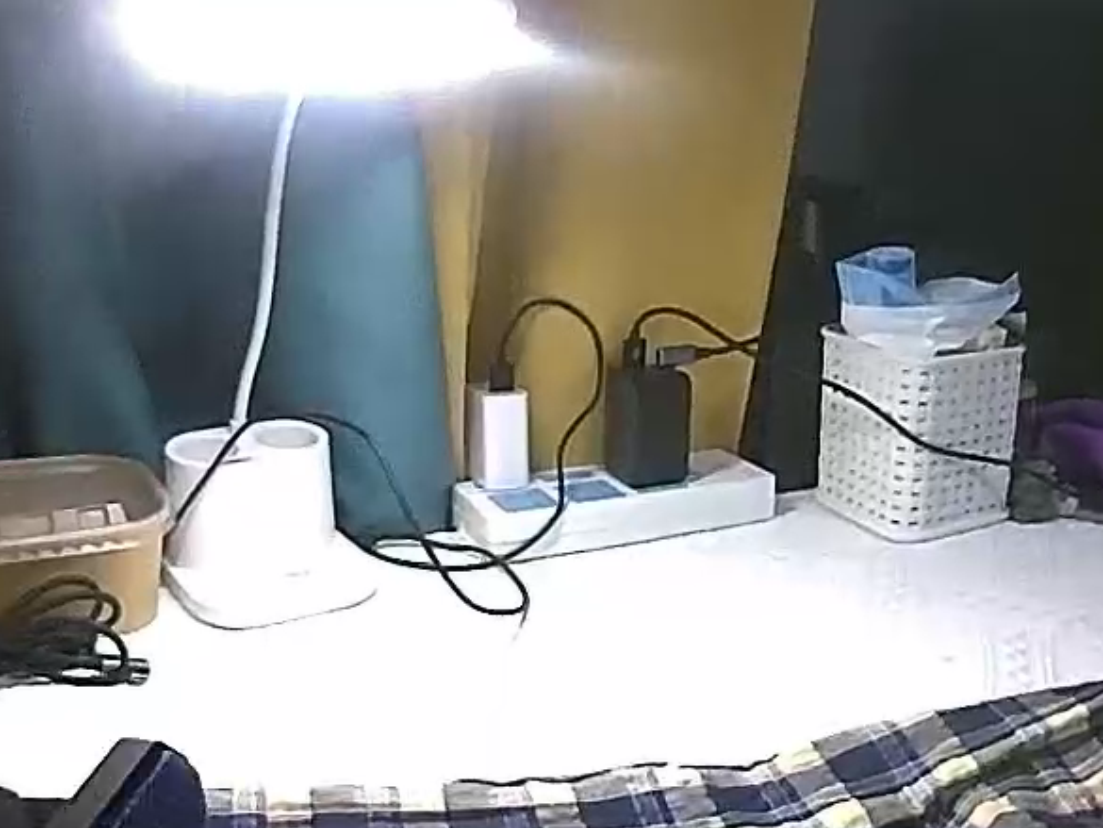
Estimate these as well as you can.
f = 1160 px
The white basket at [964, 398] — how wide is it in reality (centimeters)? 12.1cm
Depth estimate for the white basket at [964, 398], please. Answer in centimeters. 67.2cm
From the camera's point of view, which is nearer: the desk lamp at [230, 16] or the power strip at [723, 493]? the desk lamp
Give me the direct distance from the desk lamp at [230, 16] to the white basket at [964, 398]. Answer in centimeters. 45.8cm
